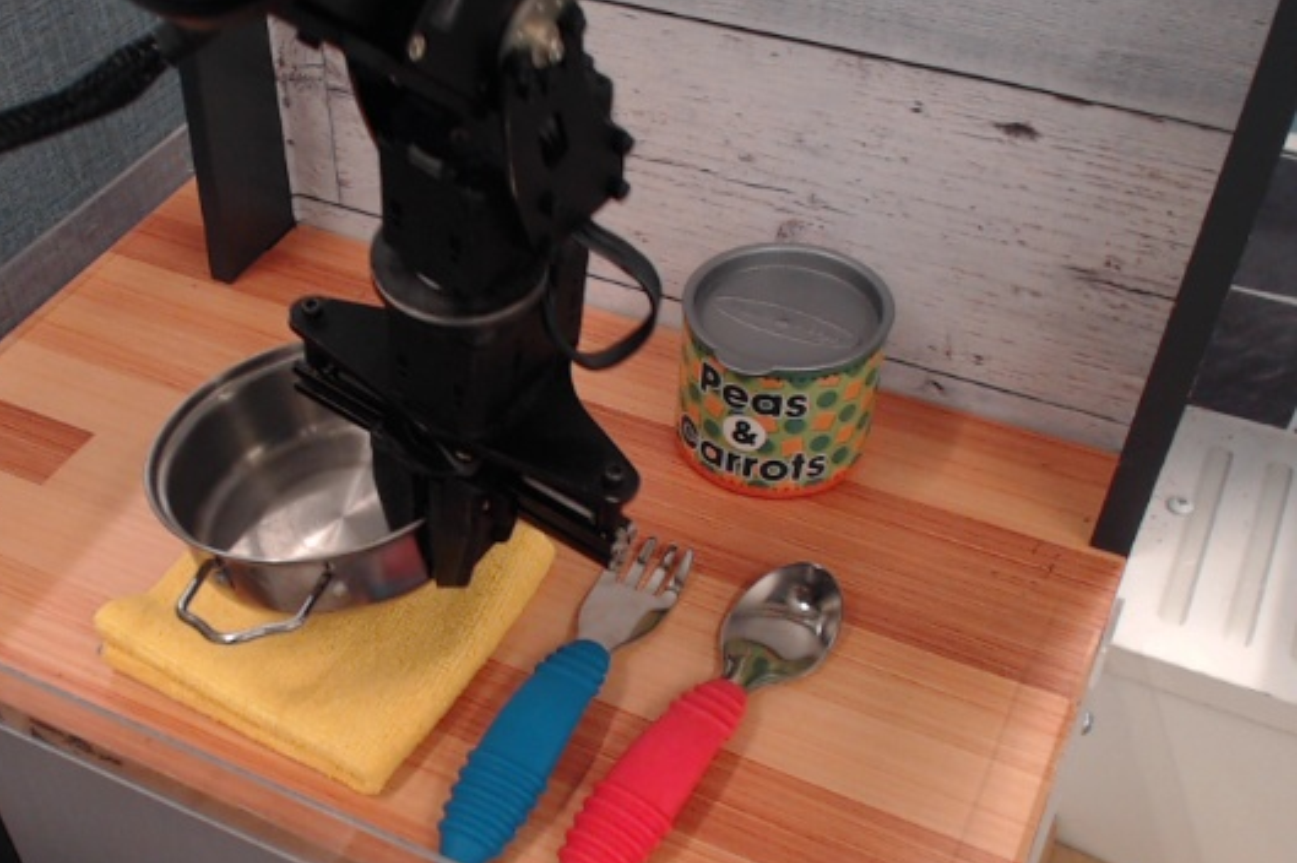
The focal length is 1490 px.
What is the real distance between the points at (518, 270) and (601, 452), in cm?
5.3
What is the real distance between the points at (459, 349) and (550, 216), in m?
0.043
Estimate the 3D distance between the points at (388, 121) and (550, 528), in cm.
11.5
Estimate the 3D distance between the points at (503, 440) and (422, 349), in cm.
3.1
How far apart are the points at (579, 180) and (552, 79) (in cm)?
3.5
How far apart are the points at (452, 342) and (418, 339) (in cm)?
1.1
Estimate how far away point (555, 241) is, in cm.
31.7
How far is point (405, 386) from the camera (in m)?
0.361
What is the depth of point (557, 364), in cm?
37.5
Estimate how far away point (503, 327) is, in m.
0.337
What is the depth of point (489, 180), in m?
0.297
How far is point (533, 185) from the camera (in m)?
0.294
